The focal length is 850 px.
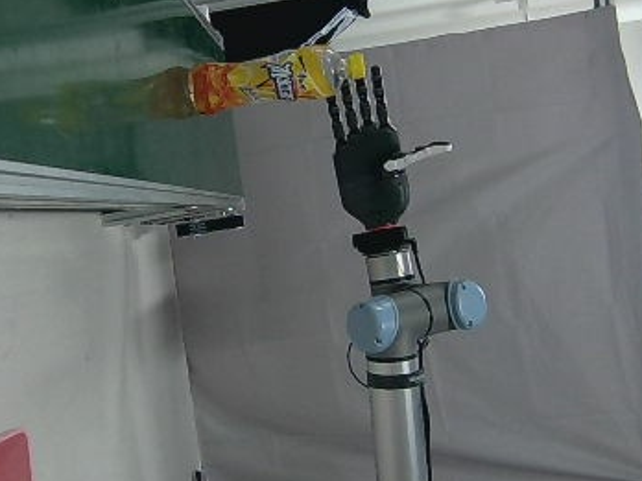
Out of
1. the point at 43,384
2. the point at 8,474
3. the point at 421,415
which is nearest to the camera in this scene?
the point at 8,474

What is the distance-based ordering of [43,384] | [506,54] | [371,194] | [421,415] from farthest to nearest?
[506,54], [371,194], [421,415], [43,384]

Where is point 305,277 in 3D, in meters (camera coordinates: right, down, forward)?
(-0.032, 0.073, 1.696)

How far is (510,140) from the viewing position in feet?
5.515

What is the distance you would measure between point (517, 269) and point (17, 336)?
3.476 ft

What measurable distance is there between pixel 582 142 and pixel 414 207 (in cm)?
34.3

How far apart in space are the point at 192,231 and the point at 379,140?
349 millimetres

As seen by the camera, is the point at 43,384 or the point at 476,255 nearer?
the point at 43,384

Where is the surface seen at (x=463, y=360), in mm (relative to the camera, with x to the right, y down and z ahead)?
(278, 234, 1701)

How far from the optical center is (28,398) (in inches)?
35.96

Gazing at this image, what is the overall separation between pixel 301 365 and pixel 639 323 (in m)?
0.655

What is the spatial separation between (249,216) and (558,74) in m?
0.659

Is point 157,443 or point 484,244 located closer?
point 157,443

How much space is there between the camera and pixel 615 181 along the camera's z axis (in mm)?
1681

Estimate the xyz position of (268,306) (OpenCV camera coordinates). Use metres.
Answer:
(-0.106, 0.133, 1.705)

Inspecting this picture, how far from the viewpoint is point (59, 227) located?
108.0 centimetres

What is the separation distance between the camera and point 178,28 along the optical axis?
1041 millimetres

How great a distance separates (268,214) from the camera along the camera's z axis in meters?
1.691

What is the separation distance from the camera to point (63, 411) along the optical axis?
1.015 metres

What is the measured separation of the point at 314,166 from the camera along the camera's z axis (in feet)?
5.514

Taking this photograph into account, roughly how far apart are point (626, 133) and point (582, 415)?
55.1cm

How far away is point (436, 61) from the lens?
1677 mm
